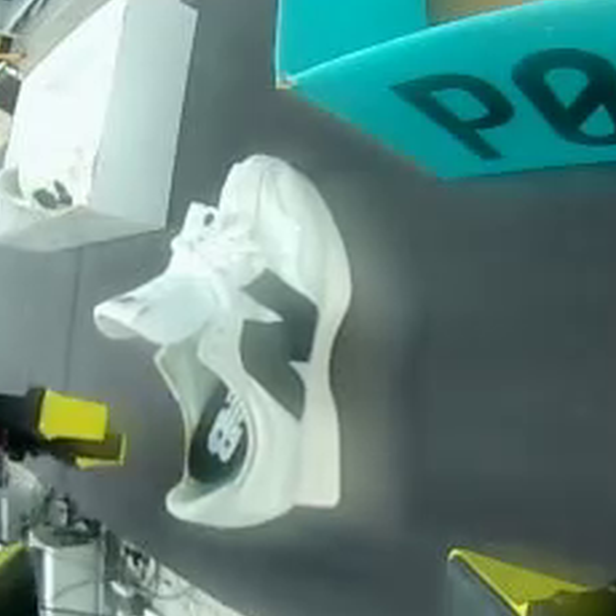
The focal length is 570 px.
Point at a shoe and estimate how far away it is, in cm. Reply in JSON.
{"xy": [245, 314], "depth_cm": 39.0}
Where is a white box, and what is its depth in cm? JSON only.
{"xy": [79, 135], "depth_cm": 76.1}
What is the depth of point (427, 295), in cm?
36.8
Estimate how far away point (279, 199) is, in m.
0.41
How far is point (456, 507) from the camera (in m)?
0.34
